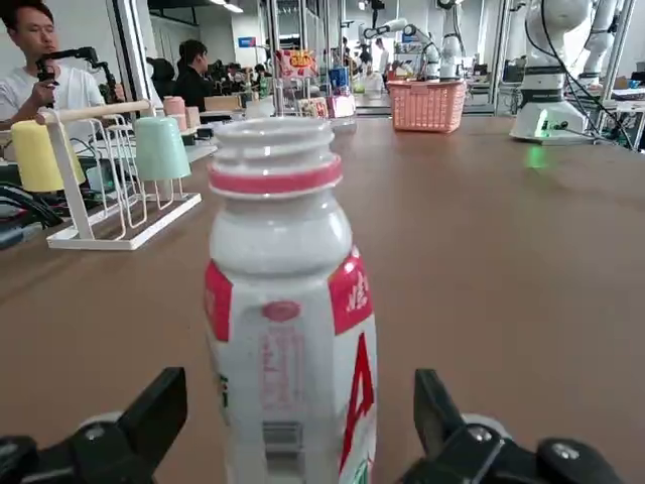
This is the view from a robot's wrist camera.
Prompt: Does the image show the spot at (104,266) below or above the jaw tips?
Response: above

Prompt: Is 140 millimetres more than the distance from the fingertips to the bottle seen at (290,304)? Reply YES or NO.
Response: YES

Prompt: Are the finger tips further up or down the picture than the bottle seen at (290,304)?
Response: down

